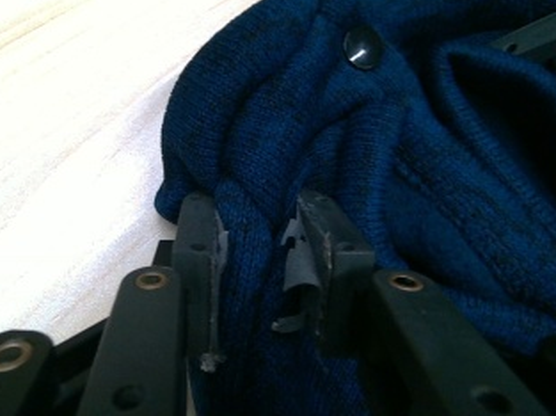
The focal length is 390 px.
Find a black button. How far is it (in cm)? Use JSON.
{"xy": [363, 48], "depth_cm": 10.2}
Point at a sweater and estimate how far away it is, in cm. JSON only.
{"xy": [469, 168], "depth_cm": 9.3}
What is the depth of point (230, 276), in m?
0.082
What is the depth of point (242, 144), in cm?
8.9
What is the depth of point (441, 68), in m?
0.106
